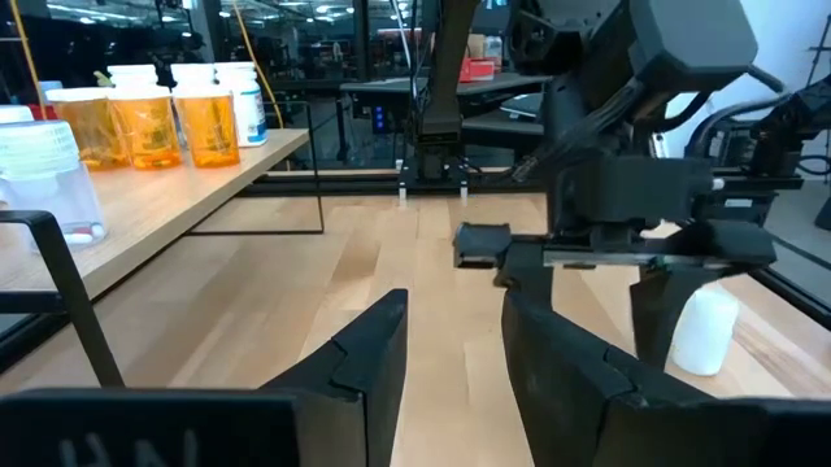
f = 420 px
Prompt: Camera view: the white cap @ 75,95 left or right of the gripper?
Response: Left.

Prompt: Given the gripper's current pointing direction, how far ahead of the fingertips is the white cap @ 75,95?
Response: 26.2 centimetres.

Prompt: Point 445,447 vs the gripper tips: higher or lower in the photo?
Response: Lower.

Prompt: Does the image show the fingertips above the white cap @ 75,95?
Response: No.

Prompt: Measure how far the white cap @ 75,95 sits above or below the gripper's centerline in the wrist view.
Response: Up 4.9 centimetres.

